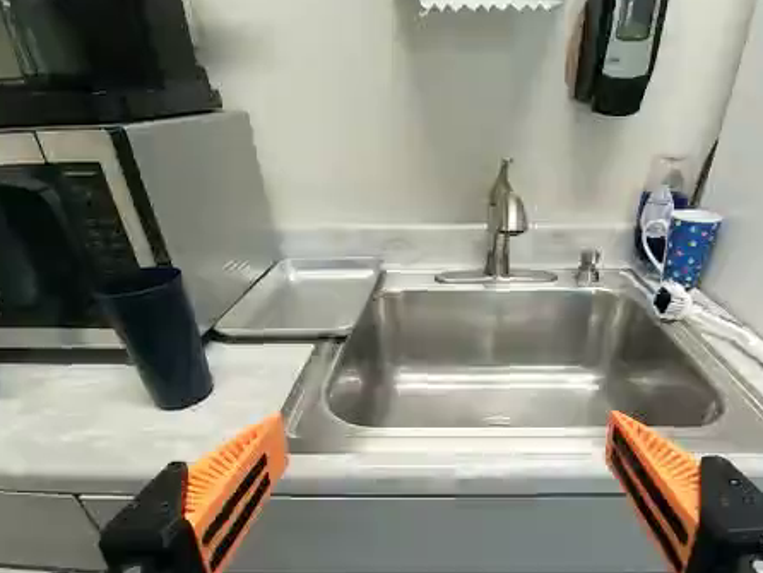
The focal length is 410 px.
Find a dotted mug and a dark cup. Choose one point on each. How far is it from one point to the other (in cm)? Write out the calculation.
Dotted mug: pixel (690, 247), depth: about 71.2 cm
Dark cup: pixel (158, 342), depth: about 44.6 cm
Gap in the image plane: about 77.1 cm
Depth gap = 71.2 - 44.6 = 26.6 cm
Total distance = sqrt(gap in the image plane^2 + depth gap^2) = sqrt(77.1^2 + 26.6^2) = 81.6 cm
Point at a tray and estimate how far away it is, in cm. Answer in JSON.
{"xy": [301, 300], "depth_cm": 74.0}
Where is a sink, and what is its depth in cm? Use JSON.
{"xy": [524, 368], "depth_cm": 82.6}
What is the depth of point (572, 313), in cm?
78.6
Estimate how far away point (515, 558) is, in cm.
47.8
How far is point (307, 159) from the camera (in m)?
0.804
